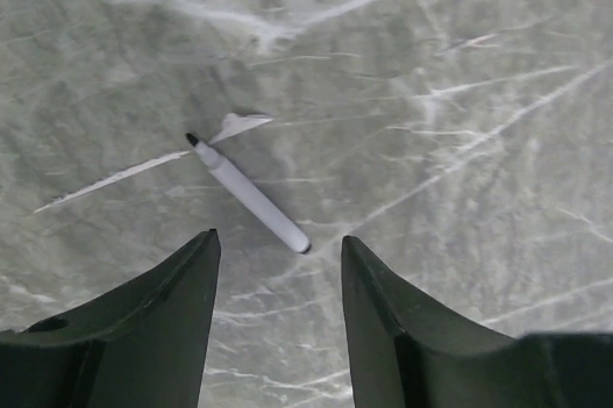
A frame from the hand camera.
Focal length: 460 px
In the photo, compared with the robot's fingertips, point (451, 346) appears lower.
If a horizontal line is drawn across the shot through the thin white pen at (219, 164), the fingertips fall below it.
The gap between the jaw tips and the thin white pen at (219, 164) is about 0.060 meters.
